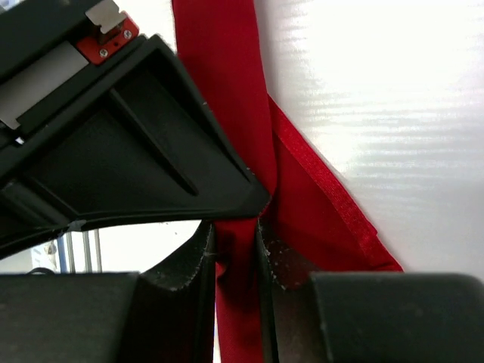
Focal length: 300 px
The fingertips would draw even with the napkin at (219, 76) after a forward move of 4.1 cm.
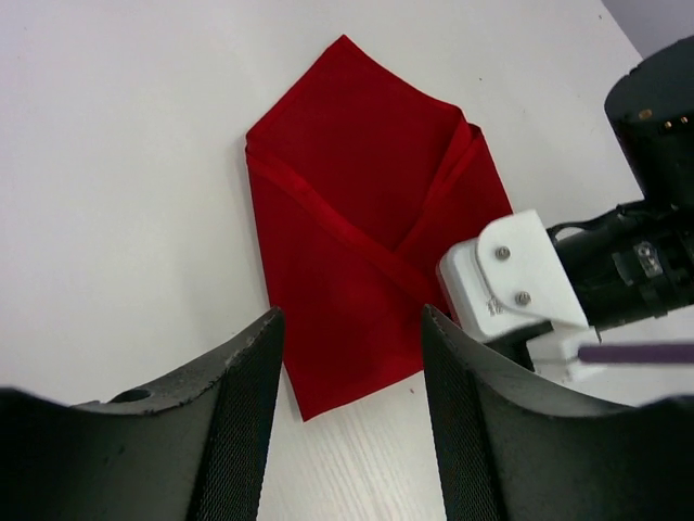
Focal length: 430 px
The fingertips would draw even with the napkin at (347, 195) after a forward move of 19.3 cm.
